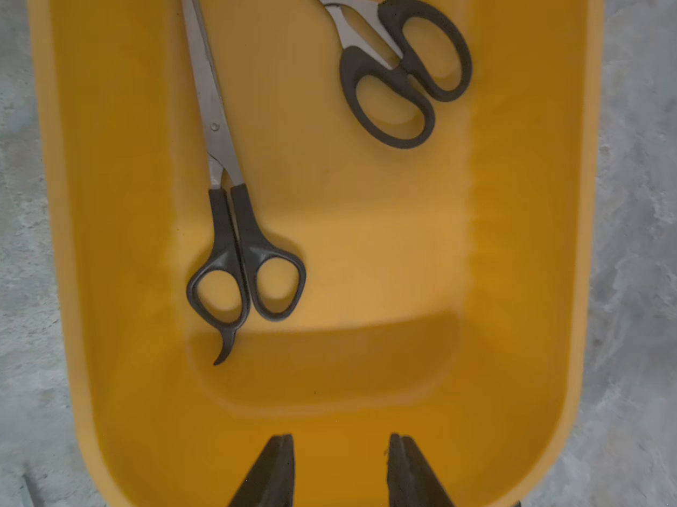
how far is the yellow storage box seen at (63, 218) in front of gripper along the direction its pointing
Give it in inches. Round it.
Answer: 1
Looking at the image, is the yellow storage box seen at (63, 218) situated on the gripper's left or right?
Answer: left
